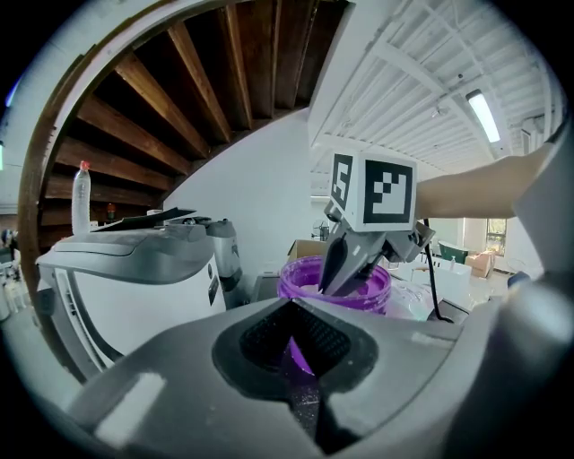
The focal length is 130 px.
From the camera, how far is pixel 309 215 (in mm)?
1484

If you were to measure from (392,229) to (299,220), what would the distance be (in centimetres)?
136.6

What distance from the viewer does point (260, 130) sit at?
4.133ft

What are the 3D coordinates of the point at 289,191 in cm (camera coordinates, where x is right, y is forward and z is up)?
(0.8, 140.9, 41.4)

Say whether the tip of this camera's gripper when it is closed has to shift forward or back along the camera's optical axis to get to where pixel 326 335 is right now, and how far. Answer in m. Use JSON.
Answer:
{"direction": "back", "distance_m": 0.045}

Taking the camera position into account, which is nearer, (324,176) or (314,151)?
(314,151)

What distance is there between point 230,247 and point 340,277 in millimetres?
963

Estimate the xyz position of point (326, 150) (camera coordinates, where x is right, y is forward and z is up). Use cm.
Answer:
(76.5, 242.3, 160.1)

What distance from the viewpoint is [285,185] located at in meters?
1.394

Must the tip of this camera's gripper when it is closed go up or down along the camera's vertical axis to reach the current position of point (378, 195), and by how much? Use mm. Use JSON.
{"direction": "up", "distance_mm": 81}

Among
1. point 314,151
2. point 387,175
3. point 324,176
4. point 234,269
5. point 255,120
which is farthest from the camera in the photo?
point 324,176

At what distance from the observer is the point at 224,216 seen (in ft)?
4.293

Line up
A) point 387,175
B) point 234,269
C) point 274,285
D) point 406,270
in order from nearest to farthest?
point 387,175
point 274,285
point 234,269
point 406,270

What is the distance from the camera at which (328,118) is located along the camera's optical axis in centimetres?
133.8

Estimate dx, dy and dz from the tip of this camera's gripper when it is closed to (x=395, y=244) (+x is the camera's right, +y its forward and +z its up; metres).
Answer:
(0.096, 0.002, 0.040)

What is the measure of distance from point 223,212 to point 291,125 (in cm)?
122.4

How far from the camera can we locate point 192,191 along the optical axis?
122.0cm

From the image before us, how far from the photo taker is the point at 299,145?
4.512 ft

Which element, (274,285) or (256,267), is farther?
(256,267)

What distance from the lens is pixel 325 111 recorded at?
1.216 meters

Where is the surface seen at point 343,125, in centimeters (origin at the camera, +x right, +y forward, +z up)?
(84.1, 167.7, 158.8)

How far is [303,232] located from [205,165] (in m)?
1.277

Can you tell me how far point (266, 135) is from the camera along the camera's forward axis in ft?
4.212

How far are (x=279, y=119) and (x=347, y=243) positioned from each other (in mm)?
1701

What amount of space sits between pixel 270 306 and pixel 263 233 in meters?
1.330

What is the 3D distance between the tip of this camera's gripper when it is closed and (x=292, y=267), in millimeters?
131
